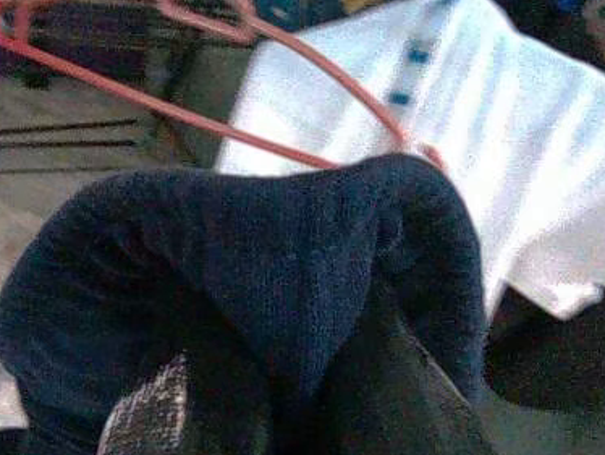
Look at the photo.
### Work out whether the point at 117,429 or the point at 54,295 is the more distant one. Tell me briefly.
The point at 54,295 sits farther back.

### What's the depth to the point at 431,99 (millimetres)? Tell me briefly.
That's 560 millimeters.

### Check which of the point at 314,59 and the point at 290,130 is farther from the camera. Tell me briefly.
The point at 290,130 is the more distant one.

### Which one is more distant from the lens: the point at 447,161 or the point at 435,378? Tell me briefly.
My answer is the point at 447,161.

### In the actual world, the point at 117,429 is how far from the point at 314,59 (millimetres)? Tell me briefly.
Straight line: 431 millimeters.

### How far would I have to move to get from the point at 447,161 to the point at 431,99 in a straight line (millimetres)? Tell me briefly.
Around 54 millimeters.

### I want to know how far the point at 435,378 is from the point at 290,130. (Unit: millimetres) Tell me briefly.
Just about 555 millimeters.

